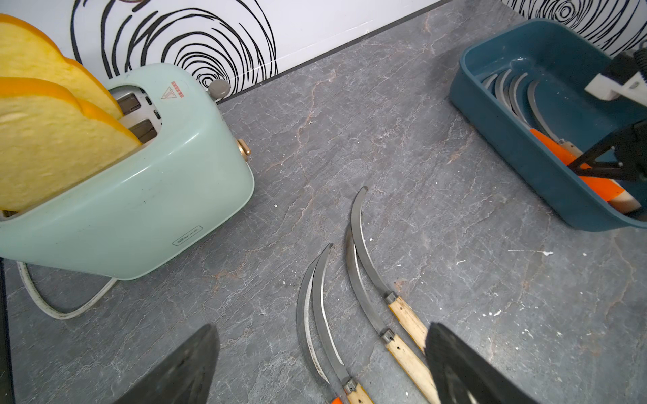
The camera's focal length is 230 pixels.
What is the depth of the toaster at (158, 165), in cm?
23.2
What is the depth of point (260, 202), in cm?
36.4
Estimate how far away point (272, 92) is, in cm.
45.1
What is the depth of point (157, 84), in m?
0.233
